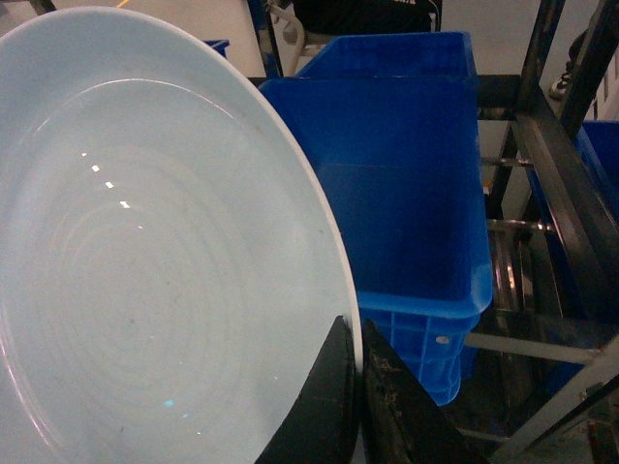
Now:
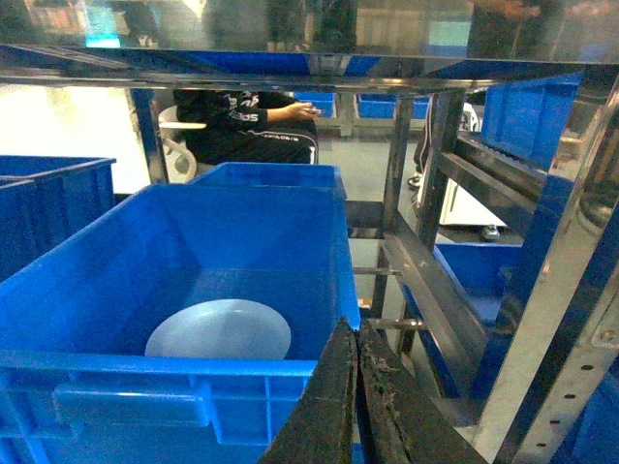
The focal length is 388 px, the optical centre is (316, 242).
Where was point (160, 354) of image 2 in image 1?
hidden
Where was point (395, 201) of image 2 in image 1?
[538, 72]
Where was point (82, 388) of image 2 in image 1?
hidden
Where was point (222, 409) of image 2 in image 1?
hidden
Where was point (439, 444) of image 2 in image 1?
on the gripper
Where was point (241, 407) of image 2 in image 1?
hidden
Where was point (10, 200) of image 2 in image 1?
hidden
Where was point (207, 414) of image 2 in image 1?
hidden
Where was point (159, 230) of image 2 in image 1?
hidden
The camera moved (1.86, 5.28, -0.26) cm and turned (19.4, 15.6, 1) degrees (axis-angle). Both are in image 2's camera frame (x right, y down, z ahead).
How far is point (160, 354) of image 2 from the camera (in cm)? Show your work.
In image 1: hidden, so can't triangulate
Estimated depth ≈ 49.0 cm
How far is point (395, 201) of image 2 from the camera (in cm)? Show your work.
In image 1: (538, 72)
Lens distortion: small
With the camera's turn undone = (538, 72) rotated by (-19.4, -15.6, -1) degrees = (401, 220)
Disparity in y = 220 - 201 = 19 px
Pixels from centre = 220 - 242 = -22 px
Depth = (focal length * move down - pixels from centre * move ahead) / disparity = (388 * 5.28 - (-22) * (-0.26)) / 19 = (2048.64 - 5.72) / 19 = 2042.92 / 19 = 107.5 cm
